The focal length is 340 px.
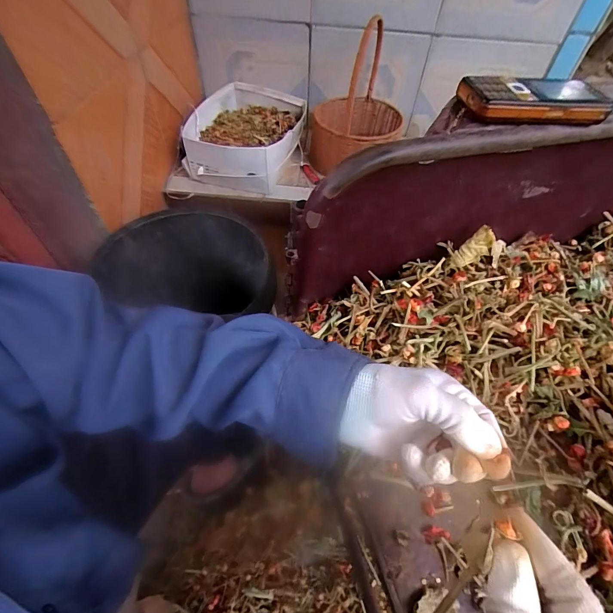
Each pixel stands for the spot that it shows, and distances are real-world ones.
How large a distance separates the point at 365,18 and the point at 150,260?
729 millimetres

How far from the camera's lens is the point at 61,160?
50.6 centimetres

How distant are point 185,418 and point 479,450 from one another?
23.0 cm

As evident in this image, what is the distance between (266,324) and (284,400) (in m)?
0.073

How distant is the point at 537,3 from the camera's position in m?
0.768

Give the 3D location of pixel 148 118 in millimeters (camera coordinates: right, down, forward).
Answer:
(-324, -388, 703)

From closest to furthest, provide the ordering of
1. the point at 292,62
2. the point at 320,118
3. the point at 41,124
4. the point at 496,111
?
the point at 496,111
the point at 41,124
the point at 292,62
the point at 320,118

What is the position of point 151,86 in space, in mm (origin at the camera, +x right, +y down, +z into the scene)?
(-332, -473, 736)

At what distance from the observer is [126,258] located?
26.79 inches

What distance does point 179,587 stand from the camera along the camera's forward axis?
571 mm

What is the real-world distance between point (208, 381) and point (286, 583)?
1.777 ft

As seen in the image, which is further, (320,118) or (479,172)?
(320,118)

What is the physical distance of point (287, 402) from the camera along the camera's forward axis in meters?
0.268

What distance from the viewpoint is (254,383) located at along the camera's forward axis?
0.279 meters

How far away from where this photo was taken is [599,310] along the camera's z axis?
0.408 m

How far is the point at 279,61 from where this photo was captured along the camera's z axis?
847 mm

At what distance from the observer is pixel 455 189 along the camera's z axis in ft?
1.202

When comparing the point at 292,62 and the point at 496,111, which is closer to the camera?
the point at 496,111

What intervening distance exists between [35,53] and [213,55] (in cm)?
58.8

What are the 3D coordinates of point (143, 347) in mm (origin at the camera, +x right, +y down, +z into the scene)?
(-138, 35, 290)

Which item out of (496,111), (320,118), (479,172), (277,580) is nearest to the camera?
(496,111)

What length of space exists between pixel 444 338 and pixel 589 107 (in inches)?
9.81

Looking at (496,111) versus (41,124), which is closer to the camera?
(496,111)
